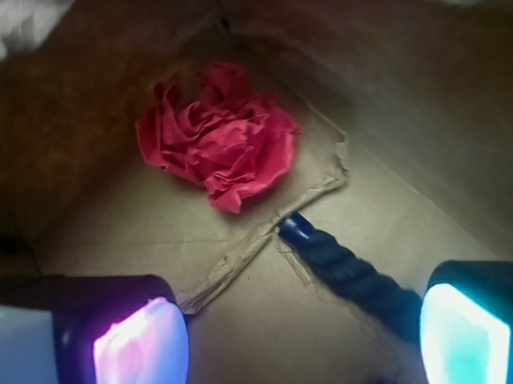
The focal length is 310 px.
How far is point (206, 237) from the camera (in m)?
0.143
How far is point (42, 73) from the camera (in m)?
0.119
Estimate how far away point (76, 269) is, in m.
0.144
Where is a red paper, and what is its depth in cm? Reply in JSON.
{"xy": [230, 142], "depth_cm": 10.9}
